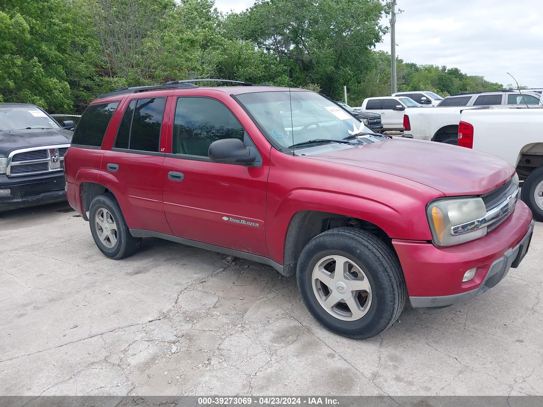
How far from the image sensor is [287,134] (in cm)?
375

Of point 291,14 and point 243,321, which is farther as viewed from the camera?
point 291,14

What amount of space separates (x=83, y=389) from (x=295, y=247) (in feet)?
5.74

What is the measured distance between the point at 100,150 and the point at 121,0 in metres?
11.9

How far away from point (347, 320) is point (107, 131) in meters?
3.31

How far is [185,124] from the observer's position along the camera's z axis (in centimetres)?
419

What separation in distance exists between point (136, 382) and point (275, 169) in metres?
1.77

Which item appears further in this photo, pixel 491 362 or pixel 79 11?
pixel 79 11

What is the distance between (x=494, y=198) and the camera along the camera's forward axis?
3236 mm

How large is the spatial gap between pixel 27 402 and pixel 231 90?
111 inches

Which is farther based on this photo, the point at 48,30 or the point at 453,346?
the point at 48,30

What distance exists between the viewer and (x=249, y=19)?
100ft

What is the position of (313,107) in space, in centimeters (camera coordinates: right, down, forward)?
(40, -91, 430)

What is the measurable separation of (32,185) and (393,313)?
253 inches

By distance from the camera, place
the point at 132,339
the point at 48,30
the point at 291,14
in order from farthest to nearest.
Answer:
1. the point at 291,14
2. the point at 48,30
3. the point at 132,339

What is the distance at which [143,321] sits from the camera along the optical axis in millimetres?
3697

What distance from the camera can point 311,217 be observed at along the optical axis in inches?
139

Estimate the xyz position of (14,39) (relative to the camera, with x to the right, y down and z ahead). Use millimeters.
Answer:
(-6568, -4196, 11609)

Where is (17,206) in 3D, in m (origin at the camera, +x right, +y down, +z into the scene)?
(-4.04, 0.04, 7.24)

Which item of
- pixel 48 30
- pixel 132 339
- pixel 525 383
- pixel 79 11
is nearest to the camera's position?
pixel 525 383

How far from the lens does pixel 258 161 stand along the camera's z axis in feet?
11.8

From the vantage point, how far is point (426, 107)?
9695 mm

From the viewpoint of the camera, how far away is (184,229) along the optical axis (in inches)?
169
